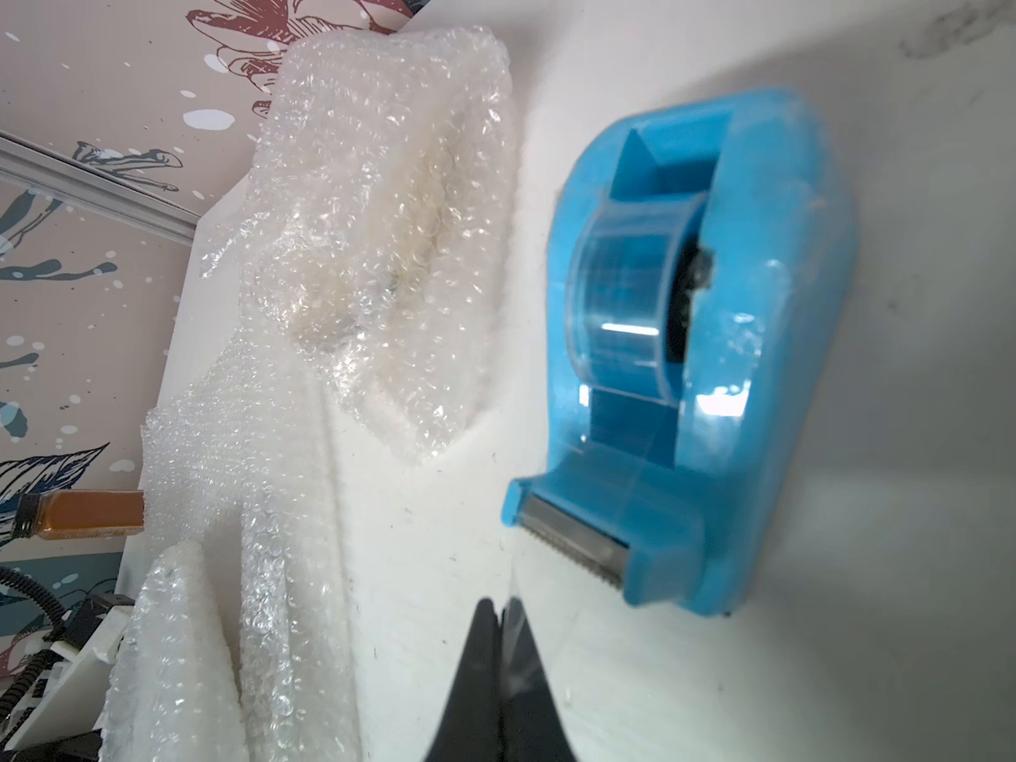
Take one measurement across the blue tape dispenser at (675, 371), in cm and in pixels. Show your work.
Real size ≈ 9.0 cm
Opposite edges: (627, 602), (734, 95)
Size in pixels = √((734 − 627)² + (602 − 95)²) = 518 px
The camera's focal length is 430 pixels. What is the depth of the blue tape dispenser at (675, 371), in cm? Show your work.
Distance from the camera = focal length × real size / size in pixels = 430 × 9.0 / 518 = 7.5 cm
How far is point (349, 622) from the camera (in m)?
0.200
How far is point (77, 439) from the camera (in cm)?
58.6
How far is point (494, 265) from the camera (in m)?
0.166
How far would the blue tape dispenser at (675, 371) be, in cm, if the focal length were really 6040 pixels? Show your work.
Distance from the camera = focal length × real size / size in pixels = 6040 × 9.0 / 518 = 104.9 cm
